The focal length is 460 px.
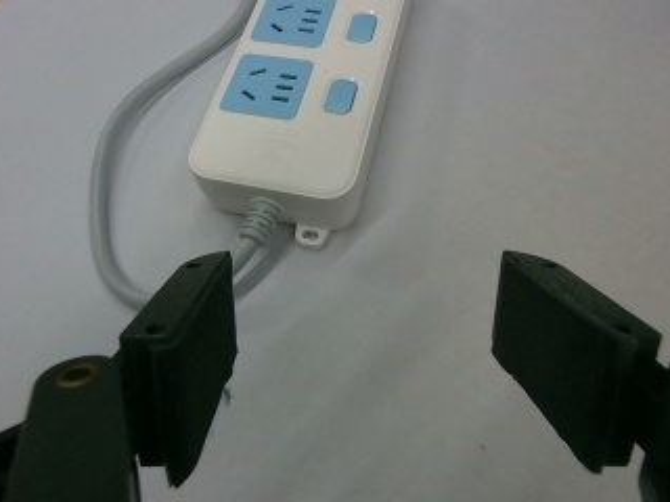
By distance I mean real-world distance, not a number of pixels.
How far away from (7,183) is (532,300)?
0.244m

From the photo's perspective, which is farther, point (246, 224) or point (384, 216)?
point (384, 216)

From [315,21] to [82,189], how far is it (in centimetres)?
13.7

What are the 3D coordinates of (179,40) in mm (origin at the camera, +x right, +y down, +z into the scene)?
(-89, -120, 256)

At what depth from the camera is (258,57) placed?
0.203m

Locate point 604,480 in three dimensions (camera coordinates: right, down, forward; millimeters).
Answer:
(91, 78, 154)

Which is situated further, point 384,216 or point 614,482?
point 384,216

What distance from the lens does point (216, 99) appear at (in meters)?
0.195

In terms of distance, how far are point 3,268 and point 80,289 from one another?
0.134ft

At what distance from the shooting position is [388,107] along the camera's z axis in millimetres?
226

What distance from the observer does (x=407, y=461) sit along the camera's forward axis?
160mm

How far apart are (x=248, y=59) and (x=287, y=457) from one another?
167 mm

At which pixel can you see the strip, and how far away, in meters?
(289,116), 0.188 meters

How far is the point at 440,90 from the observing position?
22.9cm

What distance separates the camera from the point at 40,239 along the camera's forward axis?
8.12 inches

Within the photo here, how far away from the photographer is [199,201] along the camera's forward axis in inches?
8.23

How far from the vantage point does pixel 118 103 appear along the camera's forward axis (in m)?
0.238

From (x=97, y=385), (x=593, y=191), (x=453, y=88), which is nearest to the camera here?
(x=97, y=385)
